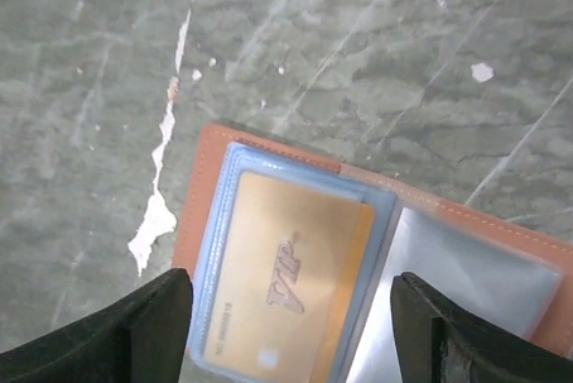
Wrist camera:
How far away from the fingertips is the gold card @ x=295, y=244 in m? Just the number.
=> 0.049
